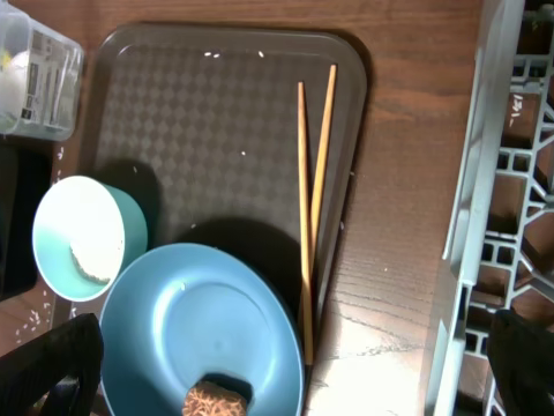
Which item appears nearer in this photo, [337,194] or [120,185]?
[337,194]

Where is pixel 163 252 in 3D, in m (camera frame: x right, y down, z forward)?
(-0.100, 0.039, 0.338)

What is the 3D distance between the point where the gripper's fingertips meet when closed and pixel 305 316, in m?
0.23

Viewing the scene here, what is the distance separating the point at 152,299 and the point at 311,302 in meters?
0.16

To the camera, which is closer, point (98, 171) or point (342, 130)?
point (342, 130)

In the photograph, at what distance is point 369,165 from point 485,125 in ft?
0.41

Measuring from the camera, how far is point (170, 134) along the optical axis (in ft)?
1.27

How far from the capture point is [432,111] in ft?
0.96

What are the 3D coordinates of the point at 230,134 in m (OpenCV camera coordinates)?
(-0.044, -0.070, 0.359)

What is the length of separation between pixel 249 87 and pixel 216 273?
0.18 metres

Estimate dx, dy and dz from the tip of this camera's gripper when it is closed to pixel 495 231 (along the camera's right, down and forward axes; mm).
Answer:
(152, -17, 164)

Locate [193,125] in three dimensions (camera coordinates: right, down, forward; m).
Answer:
(-0.082, -0.082, 0.375)

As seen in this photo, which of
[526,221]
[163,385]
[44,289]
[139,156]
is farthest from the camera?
[44,289]

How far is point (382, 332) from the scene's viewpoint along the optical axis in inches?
12.03

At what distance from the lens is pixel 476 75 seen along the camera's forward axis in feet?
0.90

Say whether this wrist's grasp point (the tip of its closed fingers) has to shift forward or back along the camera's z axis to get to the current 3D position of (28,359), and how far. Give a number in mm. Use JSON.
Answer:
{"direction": "back", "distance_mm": 22}

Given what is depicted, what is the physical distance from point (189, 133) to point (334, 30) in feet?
0.55

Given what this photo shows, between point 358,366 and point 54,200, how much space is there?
33.4 centimetres

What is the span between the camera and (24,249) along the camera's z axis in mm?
439

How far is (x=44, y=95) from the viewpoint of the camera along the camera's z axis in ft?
1.30

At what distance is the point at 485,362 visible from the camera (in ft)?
0.89

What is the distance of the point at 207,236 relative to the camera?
36.7 cm

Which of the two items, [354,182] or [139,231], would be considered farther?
[139,231]

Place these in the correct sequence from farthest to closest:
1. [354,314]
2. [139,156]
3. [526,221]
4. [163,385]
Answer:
1. [139,156]
2. [163,385]
3. [354,314]
4. [526,221]

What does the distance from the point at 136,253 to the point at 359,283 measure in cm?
21.5

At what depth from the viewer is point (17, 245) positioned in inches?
16.98

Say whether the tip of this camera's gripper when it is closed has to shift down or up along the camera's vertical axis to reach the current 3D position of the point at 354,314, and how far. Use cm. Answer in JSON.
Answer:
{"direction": "down", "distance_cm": 5.6}
